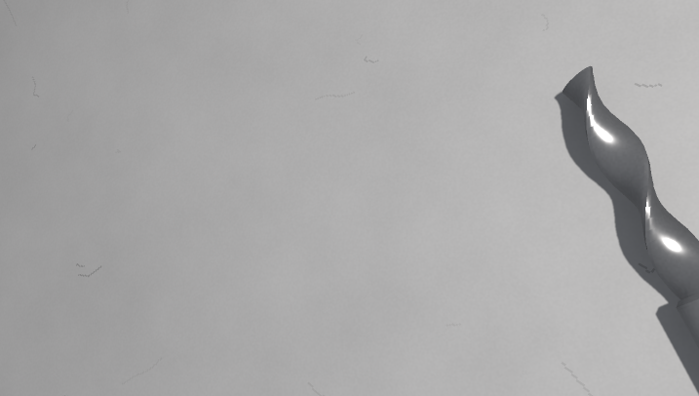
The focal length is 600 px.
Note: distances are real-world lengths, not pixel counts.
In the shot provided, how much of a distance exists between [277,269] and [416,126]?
5.6 cm

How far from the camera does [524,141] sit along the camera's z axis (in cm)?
14.8

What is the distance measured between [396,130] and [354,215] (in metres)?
0.026

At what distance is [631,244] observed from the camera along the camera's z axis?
134mm

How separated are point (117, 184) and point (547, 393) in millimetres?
149

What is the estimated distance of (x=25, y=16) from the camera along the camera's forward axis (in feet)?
0.790

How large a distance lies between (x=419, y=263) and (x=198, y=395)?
0.251 feet

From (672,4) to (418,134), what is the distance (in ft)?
0.223

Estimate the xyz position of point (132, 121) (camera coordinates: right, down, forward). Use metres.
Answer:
(-0.074, -0.026, 0.206)

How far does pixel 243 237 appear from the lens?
0.585ft

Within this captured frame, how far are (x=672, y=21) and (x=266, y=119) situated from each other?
0.112m

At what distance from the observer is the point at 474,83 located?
0.157 metres

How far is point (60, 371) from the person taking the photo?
198 millimetres

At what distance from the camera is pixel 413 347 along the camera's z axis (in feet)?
0.493

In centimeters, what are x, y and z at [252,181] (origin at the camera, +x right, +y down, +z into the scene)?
(-2.9, -0.5, 18.1)

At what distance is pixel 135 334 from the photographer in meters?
0.188

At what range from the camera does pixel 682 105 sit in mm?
135

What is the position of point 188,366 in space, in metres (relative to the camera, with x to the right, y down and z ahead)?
(-0.047, 0.050, 0.178)
